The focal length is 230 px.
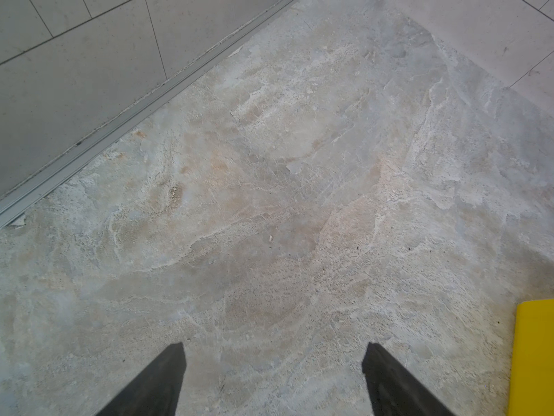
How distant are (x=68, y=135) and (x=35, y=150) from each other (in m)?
0.03

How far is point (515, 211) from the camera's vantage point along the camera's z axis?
28.0cm

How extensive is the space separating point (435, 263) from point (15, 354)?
1.121 feet

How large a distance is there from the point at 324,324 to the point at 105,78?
1.000 ft

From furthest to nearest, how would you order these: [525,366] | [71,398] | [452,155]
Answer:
[452,155] → [525,366] → [71,398]

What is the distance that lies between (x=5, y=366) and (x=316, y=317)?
21.0 cm

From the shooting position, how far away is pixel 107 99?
0.25 meters

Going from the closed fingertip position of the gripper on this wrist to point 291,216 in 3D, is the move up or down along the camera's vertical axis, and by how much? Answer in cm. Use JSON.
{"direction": "up", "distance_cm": 4.6}

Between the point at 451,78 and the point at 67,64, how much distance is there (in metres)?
0.47

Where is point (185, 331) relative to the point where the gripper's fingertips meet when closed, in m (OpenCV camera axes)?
(-0.067, 0.031, 0.077)

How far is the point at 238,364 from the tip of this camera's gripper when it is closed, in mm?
97

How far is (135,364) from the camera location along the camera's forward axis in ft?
0.51

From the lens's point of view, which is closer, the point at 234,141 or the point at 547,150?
the point at 234,141

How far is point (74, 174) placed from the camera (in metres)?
0.20

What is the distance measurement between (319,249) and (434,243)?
129mm

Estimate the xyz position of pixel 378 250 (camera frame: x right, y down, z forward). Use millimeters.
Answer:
(99, 40, 226)

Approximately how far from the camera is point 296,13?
340 mm

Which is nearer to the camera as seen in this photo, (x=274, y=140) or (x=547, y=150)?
(x=274, y=140)

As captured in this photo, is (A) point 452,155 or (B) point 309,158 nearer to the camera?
(B) point 309,158

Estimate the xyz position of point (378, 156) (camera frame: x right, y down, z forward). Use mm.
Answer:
(118, -55, 270)

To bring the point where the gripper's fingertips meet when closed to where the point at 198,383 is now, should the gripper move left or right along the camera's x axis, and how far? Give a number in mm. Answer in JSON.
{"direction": "left", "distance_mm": 55}

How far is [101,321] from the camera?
0.529ft

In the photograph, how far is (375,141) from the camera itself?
27.7cm

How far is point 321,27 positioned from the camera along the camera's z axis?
13.32 inches

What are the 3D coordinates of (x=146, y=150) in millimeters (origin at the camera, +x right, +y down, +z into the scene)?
(-120, -49, 217)

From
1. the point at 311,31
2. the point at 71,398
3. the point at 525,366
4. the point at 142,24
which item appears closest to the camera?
the point at 71,398

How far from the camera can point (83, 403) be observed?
0.14 m
